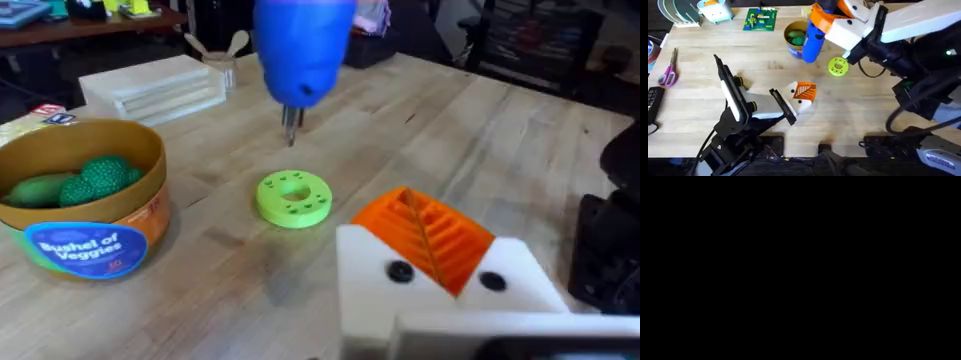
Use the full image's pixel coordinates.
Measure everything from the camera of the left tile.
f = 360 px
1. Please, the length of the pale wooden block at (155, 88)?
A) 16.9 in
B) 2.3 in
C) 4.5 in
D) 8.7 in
D
